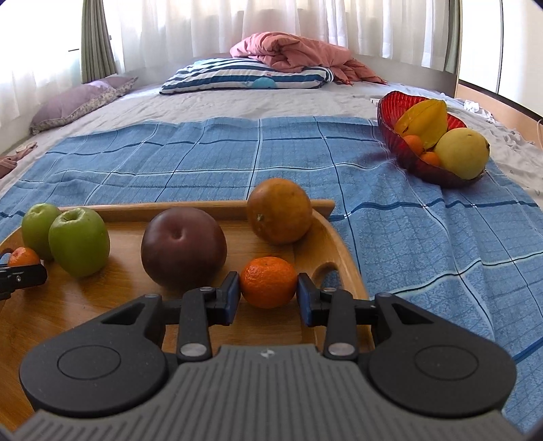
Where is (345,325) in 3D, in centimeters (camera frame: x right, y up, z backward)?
(2.3, -3.3, -6.9)

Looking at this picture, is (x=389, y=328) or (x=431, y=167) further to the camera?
(x=431, y=167)

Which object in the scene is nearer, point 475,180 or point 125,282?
point 125,282

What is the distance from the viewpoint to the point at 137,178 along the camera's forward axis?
1.047 feet

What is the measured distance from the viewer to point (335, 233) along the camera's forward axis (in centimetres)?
18.3

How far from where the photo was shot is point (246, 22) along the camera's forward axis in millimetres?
1134

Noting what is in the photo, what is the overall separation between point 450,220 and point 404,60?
150.2cm

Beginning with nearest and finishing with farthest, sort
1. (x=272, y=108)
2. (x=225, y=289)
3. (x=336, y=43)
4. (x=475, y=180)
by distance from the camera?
(x=225, y=289) → (x=475, y=180) → (x=272, y=108) → (x=336, y=43)

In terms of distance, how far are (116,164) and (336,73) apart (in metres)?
1.02

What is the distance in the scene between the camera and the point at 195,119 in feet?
1.85

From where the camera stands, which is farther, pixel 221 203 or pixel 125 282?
pixel 221 203

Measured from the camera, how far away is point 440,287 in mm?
163

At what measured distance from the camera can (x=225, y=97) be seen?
76.4cm

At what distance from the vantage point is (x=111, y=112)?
2.597 feet

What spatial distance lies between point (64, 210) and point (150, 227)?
171 mm

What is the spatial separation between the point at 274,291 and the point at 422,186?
27.9 centimetres

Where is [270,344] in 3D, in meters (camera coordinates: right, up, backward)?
(0.001, -0.080, -0.143)

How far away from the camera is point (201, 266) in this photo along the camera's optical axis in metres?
0.16

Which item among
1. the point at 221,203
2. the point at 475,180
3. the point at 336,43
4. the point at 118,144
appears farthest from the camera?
the point at 336,43

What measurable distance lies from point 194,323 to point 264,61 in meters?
1.03

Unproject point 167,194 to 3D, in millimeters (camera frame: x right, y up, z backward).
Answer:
(-123, 26, -291)

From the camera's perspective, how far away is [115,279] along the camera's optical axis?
180 mm

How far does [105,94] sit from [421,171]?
144.4 cm
